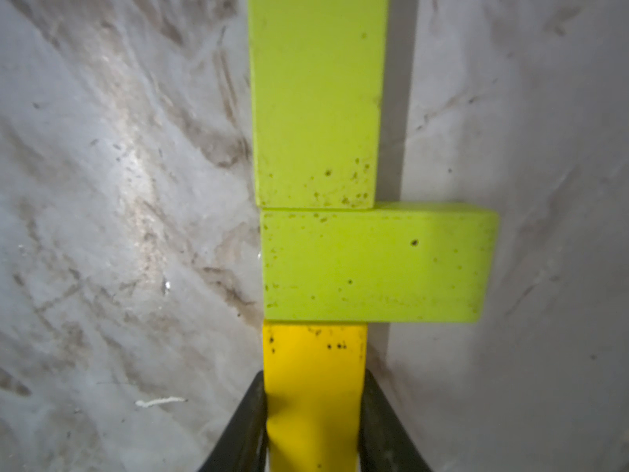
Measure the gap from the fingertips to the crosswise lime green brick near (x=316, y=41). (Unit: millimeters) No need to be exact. 97 mm
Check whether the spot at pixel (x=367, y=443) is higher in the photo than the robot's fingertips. no
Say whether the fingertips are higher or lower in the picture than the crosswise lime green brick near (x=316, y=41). lower
